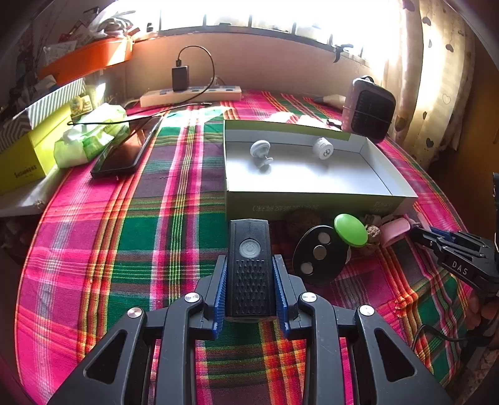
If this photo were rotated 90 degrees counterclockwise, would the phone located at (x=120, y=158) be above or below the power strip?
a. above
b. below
b.
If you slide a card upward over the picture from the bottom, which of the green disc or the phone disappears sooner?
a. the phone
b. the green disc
b.
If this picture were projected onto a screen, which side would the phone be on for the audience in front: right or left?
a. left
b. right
a.
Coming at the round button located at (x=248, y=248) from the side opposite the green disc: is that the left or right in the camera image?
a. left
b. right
a.
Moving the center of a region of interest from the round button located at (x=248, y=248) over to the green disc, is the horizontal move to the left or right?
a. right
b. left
a.
